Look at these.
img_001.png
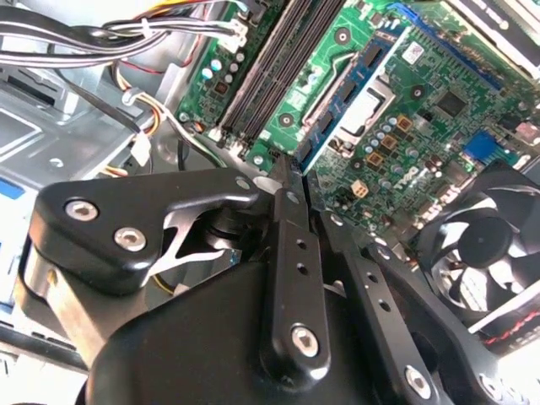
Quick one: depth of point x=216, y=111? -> 27.5 centimetres
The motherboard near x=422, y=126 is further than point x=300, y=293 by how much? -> 19.9 centimetres
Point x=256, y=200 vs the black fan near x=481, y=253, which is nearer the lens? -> Point x=256, y=200
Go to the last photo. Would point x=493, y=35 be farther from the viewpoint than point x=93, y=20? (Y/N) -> N
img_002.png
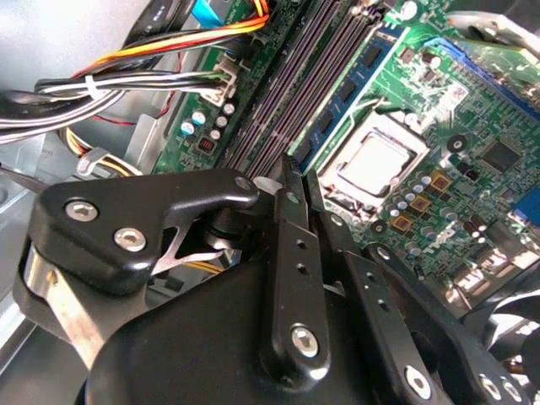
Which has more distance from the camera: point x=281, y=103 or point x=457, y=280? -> Point x=457, y=280
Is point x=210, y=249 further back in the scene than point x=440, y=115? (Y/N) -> N
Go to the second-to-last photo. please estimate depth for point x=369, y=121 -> 26.7 centimetres
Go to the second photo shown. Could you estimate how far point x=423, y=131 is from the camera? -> 20.0 centimetres
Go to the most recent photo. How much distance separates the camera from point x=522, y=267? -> 20.6 centimetres
